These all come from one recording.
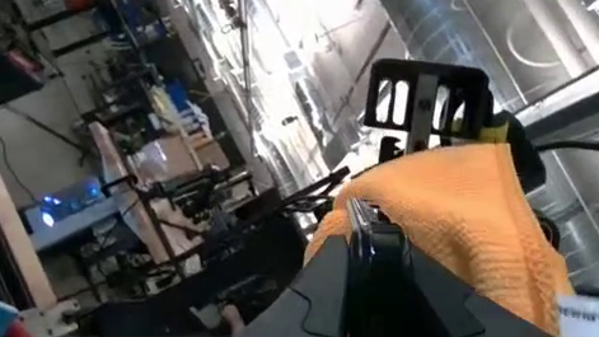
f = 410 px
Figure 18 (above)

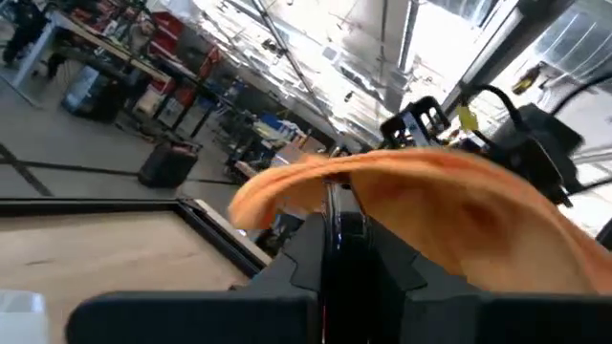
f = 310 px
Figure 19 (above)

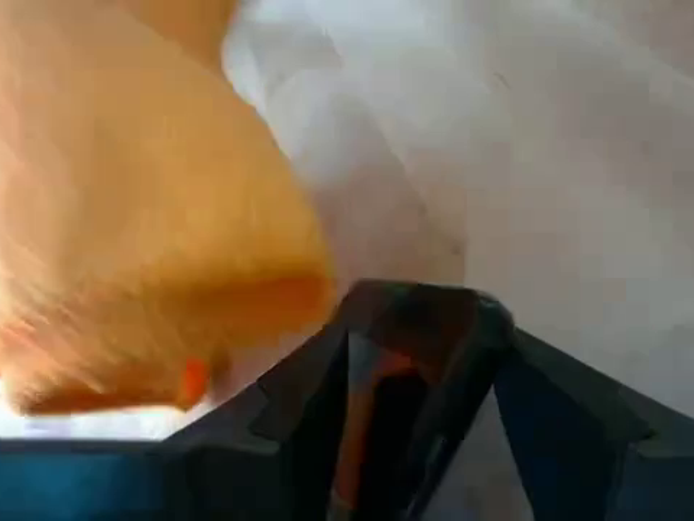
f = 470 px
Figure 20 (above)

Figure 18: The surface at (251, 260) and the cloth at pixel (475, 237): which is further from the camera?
The surface at (251, 260) is further away.
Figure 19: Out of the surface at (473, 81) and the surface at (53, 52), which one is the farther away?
That's the surface at (53, 52).
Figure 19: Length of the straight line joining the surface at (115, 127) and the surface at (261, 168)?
They're about 2.34 meters apart.
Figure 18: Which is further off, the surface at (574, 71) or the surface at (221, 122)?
the surface at (221, 122)
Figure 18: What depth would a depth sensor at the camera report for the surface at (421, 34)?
Close to 2.71 meters.
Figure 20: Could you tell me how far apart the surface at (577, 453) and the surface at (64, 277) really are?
I get 0.10 meters.
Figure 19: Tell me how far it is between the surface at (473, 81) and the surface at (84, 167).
Best guess: 3.23 meters.
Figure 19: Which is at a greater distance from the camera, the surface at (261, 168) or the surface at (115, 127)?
The surface at (115, 127).
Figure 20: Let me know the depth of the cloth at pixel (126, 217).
0.10 meters.
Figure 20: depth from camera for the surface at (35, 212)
The camera is 0.10 meters from the surface at (35, 212).
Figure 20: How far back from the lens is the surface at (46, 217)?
Maybe 0.10 meters.
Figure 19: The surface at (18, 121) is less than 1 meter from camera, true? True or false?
False
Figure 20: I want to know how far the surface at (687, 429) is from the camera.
Its depth is about 0.06 meters.
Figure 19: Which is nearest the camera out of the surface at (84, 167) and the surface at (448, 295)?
The nearer one is the surface at (448, 295).
